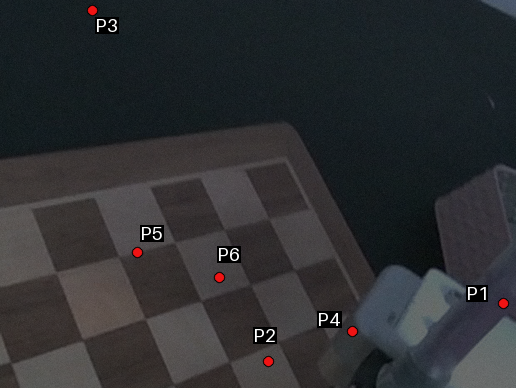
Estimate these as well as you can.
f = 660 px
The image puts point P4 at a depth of 0.18 metres.
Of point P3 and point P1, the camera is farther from point P3.
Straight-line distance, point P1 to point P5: 0.17 metres.
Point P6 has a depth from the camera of 0.30 metres.
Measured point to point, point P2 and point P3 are 0.22 metres apart.
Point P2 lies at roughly 0.30 metres from the camera.
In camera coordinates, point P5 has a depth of 0.29 metres.
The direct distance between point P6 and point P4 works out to 0.14 metres.
